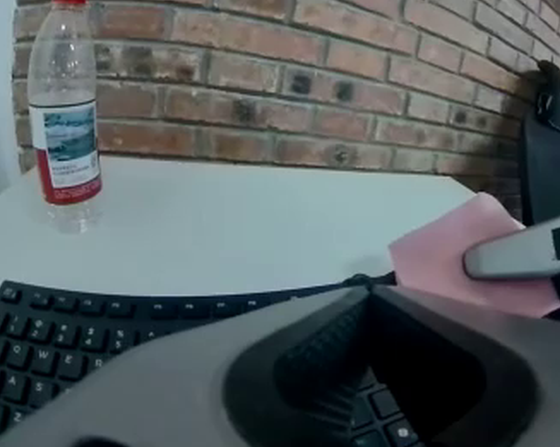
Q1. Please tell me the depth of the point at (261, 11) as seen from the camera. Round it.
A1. ~0.32 m

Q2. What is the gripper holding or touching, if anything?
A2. A thin pink sheet or cloth

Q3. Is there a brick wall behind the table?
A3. Yes, a brick wall stands behind the table.

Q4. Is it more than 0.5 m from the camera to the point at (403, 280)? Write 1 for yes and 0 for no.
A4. 0

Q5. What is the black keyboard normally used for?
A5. Typing on a computer

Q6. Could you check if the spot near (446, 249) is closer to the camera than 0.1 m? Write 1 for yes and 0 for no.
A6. 0

